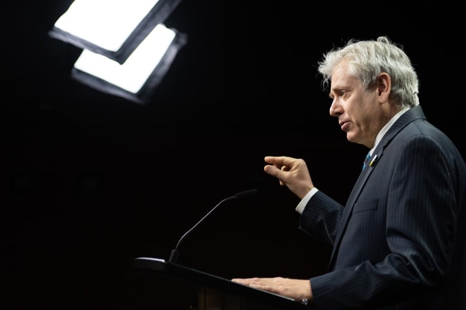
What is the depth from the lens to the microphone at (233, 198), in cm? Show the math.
Edge pixels: (167, 260), (254, 188)
True size parallel to the image plane ≈ 25.3 cm
Apparent size = √((254 - 167)² + (260 - 188)²) = 113 px
Focal length ≈ 1340 px
Depth = focal length · true size / apparent size = 1340 · 25.3 / 113 = 300.0 cm
